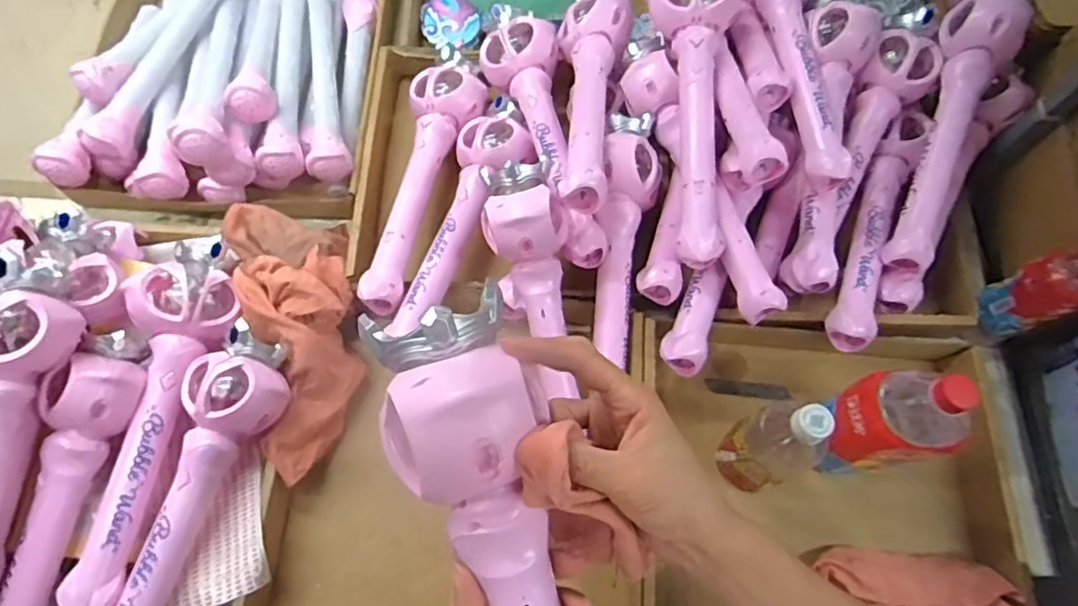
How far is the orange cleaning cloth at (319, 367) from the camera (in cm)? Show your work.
Edge pixels: (241, 203), (292, 487)
Actual size: about 30.9 cm
Size in the image = sqrt((292 - 241)^2 + (487 - 203)^2) = 289 px
Focal length: about 630 px
Depth = focal length * actual size / size in the image = 630 * 30.9 / 289 = 67.4 cm
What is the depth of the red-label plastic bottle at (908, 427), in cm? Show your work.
Edge pixels: (818, 469), (976, 385)
Actual size: about 17.0 cm
Size in the image = sqrt((976 - 818)^2 + (469 - 385)^2) = 179 px
Depth = focal length * actual size / size in the image = 630 * 17.0 / 179 = 59.8 cm
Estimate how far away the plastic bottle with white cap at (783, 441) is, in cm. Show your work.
Edge pixels: (716, 465), (835, 418)
Actual size: about 12.7 cm
Size in the image = sqrt((835 - 716)^2 + (465 - 418)^2) = 128 px
Depth = focal length * actual size / size in the image = 630 * 12.7 / 128 = 62.5 cm
